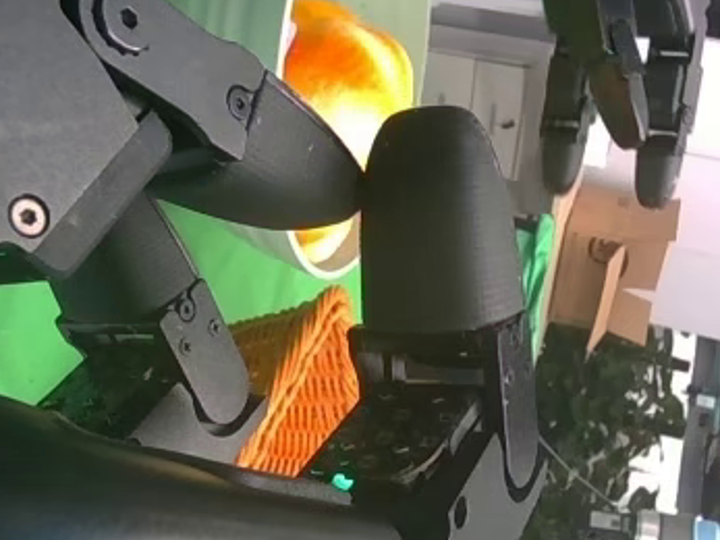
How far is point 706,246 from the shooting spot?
8.104ft

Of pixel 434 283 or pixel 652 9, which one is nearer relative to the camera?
pixel 434 283

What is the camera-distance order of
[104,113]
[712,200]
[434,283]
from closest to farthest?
1. [104,113]
2. [434,283]
3. [712,200]

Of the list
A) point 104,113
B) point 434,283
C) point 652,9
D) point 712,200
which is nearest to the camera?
point 104,113

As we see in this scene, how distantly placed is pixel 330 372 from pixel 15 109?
38.2 centimetres

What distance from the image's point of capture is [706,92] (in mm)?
2228

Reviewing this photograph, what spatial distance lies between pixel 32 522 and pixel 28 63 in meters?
0.057

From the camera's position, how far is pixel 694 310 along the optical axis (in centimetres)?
261.8

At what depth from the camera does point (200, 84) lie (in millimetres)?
122

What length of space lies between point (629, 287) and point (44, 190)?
2.510 metres

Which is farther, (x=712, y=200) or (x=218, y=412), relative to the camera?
(x=712, y=200)

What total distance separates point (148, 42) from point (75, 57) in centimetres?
1.2

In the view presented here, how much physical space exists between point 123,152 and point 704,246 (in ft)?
8.563

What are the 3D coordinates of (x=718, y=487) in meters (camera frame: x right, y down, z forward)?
(2.367, 1.426, 5.059)

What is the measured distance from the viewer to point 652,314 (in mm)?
2686

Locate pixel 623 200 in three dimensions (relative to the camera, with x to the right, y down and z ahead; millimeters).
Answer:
(792, -207, 2402)

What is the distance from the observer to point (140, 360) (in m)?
0.178

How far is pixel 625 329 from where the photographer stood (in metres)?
2.421

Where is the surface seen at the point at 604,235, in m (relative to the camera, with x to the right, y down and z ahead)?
(0.704, -0.097, 2.295)

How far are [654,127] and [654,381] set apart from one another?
3.952 m

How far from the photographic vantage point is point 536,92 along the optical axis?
2.113 m

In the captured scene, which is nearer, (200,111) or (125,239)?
(200,111)

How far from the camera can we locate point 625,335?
2410 mm
